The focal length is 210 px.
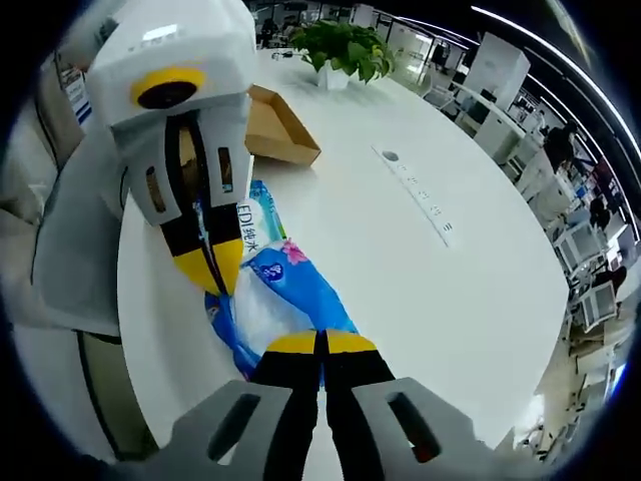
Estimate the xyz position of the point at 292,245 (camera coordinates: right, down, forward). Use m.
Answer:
(-0.024, 0.007, 0.175)

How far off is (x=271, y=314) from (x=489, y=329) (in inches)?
14.70

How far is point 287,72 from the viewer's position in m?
0.745

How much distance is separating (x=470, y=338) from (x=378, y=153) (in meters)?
0.424

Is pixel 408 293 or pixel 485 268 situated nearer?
pixel 408 293

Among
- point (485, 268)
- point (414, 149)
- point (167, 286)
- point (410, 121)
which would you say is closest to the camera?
point (167, 286)

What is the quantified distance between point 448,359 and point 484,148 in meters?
3.038

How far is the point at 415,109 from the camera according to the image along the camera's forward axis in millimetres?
685

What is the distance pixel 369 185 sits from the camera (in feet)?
1.267

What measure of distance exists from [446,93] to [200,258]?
10.237 feet

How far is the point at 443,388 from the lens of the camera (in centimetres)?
20.9

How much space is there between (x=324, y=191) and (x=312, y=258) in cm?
12.8

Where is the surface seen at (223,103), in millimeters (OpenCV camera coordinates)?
(-50, -68, 84)

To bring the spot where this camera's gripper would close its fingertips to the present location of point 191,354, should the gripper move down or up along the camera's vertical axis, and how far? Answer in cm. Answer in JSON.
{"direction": "down", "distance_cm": 9.2}

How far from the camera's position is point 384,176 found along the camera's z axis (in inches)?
16.08

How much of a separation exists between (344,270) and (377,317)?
0.262 ft

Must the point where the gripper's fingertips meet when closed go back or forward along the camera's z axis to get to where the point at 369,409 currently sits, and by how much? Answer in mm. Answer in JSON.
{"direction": "back", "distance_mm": 84}

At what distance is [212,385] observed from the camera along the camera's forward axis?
0.603ft

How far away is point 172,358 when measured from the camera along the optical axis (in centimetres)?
18.8

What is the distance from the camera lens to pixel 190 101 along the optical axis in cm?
6.6

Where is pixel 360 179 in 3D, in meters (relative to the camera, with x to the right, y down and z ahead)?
(0.074, -0.110, 0.390)

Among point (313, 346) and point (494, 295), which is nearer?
point (313, 346)

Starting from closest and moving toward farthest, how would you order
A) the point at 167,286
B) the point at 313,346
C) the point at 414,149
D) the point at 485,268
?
1. the point at 313,346
2. the point at 167,286
3. the point at 485,268
4. the point at 414,149

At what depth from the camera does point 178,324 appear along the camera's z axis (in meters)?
0.214

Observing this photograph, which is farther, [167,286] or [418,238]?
[418,238]

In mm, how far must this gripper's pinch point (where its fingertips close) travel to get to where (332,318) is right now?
6

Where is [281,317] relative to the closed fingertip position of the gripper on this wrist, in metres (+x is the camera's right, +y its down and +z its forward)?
(-0.039, 0.000, 0.009)
